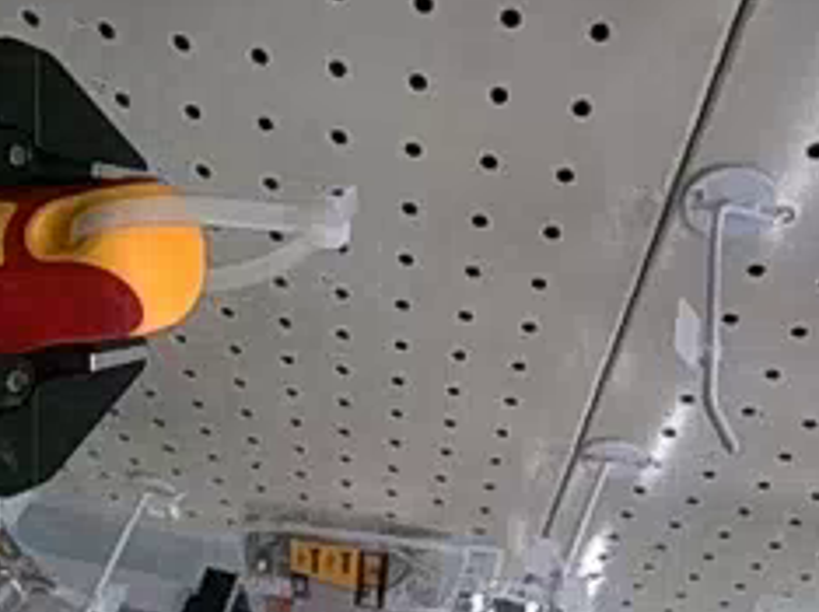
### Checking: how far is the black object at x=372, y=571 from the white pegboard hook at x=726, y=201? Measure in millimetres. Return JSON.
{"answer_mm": 219}

